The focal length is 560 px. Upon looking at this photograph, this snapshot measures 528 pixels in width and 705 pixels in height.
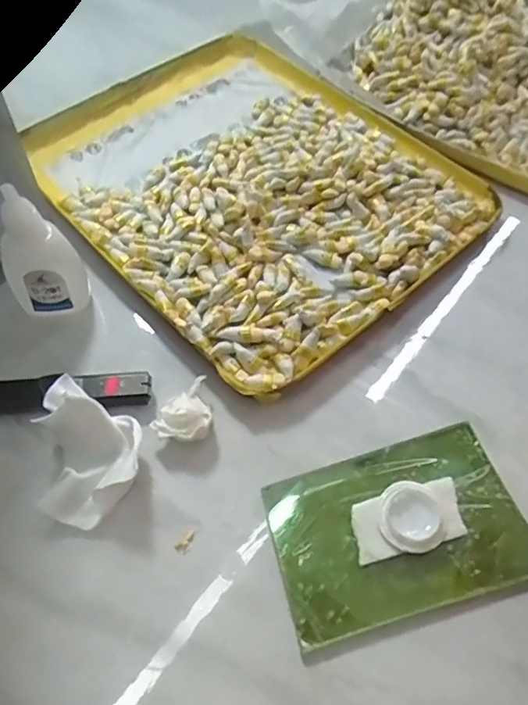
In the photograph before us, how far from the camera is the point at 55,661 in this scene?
208 millimetres

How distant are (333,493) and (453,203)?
0.197 m

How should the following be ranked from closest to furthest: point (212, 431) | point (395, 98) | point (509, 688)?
point (509, 688)
point (212, 431)
point (395, 98)

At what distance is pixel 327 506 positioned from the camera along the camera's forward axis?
23.6cm

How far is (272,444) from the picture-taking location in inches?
10.12

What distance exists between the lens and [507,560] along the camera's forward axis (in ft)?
0.743

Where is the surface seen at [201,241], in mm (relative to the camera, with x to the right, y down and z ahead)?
(-35, -62, 315)

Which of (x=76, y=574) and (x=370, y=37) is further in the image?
(x=370, y=37)

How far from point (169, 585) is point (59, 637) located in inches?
1.73

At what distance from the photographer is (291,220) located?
32.3 centimetres

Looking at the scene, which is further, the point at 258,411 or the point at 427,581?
the point at 258,411

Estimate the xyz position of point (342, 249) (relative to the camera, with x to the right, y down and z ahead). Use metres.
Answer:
(0.044, -0.057, 0.313)

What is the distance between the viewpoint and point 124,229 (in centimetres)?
32.0

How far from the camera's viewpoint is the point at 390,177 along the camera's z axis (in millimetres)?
328

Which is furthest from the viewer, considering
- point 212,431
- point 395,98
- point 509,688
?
point 395,98

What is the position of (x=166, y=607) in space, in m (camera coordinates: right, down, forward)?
(-0.038, 0.099, 0.219)

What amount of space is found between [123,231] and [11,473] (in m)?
0.144

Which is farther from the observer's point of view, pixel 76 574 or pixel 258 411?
pixel 258 411

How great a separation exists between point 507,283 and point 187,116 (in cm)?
23.4

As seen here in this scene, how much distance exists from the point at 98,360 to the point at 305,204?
0.151 m

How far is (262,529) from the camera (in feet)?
0.766

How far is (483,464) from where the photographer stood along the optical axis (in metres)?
0.247

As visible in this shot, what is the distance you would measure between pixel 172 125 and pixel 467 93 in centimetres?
19.3
